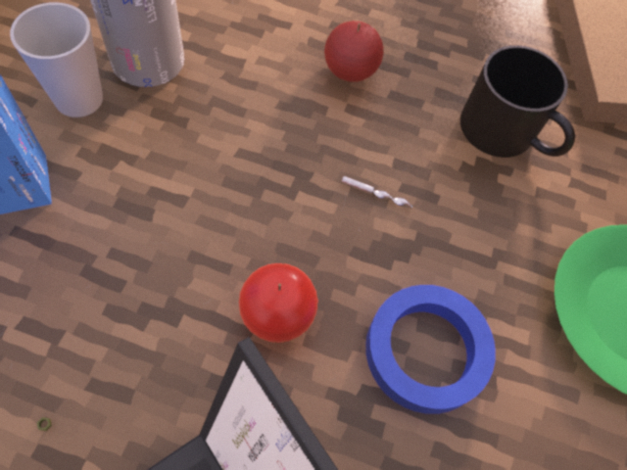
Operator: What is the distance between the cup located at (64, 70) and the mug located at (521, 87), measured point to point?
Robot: About 478 millimetres, straight-line.
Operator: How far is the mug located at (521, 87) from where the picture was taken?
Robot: Around 662 millimetres.
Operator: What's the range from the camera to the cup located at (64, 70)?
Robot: Around 558 millimetres.
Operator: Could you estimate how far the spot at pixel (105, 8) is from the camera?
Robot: Somewhere near 556 millimetres.
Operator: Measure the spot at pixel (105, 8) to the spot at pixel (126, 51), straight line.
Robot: My estimate is 53 millimetres.
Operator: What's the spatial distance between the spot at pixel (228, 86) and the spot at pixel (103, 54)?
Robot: Around 148 millimetres.
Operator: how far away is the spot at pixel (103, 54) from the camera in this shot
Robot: 671 millimetres from the camera.
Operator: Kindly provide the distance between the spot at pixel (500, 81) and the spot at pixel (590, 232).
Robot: Estimated: 195 millimetres.
